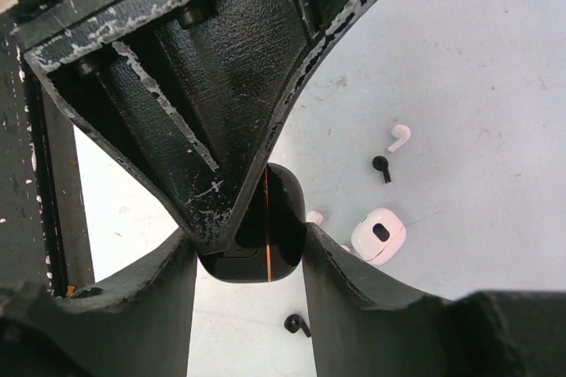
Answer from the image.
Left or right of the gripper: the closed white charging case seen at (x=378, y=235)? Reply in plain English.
In this image, the closed white charging case seen at (x=378, y=235) sits on the gripper's right.
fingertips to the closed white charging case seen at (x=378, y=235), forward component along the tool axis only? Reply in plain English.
The along-axis distance from the fingertips to the closed white charging case seen at (x=378, y=235) works out to 90 millimetres.
